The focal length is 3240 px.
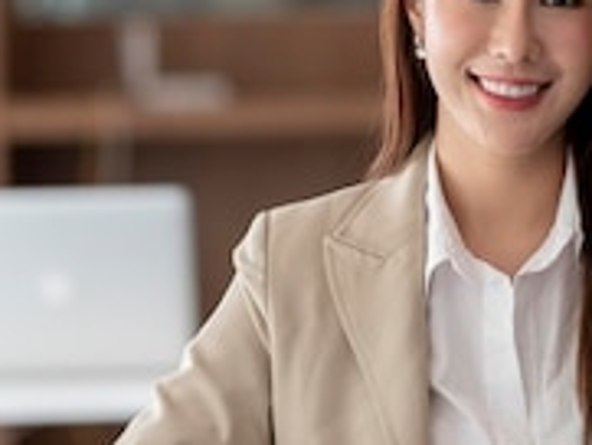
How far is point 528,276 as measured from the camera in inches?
104

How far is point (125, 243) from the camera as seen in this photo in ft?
16.0

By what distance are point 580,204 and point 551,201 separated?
27 millimetres

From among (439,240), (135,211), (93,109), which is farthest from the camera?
(93,109)

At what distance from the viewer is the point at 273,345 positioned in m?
2.63

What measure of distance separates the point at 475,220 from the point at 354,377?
0.16m

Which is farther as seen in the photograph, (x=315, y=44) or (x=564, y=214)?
(x=315, y=44)

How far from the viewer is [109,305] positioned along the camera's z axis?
496cm

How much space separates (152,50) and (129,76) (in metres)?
0.08

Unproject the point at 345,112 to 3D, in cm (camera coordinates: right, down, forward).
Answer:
(11, -24, 719)

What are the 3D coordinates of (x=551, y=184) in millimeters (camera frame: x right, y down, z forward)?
(209, -31, 2659)

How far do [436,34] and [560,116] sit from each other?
0.12 metres

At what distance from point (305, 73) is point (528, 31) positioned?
5149mm

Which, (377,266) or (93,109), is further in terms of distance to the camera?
(93,109)

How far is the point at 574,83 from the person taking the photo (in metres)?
2.54

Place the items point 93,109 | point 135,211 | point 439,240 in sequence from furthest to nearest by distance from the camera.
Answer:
point 93,109 → point 135,211 → point 439,240

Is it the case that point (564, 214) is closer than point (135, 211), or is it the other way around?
point (564, 214)

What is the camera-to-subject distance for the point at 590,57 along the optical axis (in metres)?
2.54

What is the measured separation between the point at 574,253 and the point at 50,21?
201 inches

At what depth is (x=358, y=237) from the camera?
2.66 metres

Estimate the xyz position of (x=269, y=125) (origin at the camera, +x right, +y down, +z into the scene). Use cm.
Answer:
(-6, -22, 726)

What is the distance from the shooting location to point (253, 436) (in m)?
2.66

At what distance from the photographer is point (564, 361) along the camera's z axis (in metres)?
2.65
